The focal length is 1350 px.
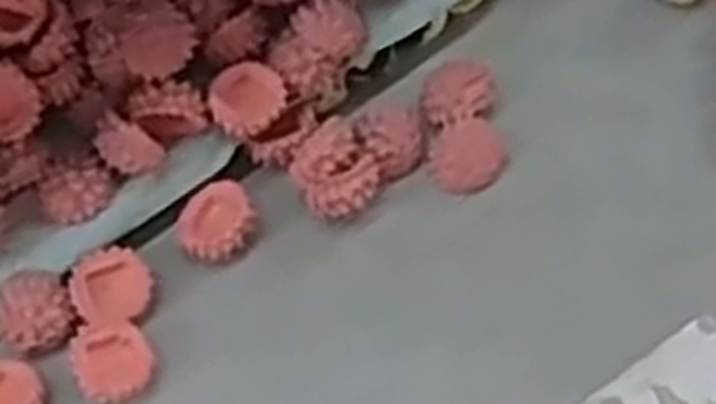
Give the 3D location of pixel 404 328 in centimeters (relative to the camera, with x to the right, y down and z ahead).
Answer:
(1.1, 3.1, 32.7)

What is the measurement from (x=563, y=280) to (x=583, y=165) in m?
0.033

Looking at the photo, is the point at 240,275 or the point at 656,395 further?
the point at 240,275

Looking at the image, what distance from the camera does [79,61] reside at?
0.345 meters

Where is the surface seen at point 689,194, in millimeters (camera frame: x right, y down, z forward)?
(84, -2, 339)

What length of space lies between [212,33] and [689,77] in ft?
0.412

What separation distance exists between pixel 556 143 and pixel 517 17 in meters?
0.044

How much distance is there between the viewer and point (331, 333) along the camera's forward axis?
0.329 metres

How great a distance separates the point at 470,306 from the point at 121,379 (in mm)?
86

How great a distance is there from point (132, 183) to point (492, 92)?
3.81 inches

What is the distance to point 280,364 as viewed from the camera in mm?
326

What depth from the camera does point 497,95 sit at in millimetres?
359

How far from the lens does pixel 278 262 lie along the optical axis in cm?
34.4

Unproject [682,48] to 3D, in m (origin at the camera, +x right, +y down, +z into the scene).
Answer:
(0.087, -0.041, 0.359)

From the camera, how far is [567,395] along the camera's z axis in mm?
315

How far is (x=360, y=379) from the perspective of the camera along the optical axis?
1.056 ft

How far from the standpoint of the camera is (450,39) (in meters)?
0.372

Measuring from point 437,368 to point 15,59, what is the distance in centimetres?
12.8

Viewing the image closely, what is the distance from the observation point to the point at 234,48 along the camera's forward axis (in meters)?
0.349

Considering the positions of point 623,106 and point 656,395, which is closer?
point 656,395
